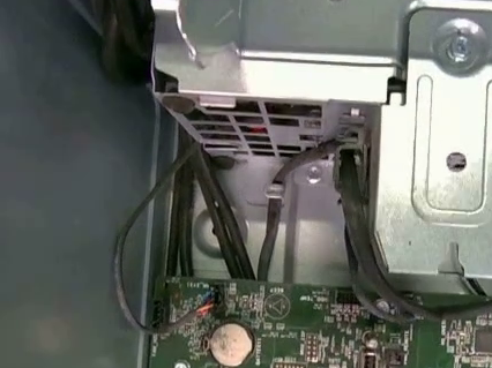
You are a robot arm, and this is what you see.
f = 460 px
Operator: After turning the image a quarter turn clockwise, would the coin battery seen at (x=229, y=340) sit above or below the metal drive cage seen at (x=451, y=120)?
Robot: Above
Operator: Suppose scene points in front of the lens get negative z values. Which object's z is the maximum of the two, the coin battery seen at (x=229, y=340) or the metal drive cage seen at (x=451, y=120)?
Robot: The metal drive cage
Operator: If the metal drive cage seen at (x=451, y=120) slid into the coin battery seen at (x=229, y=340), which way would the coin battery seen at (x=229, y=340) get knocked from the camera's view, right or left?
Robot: Left
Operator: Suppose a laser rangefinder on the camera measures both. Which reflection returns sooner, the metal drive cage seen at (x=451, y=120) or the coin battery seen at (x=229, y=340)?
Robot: The metal drive cage
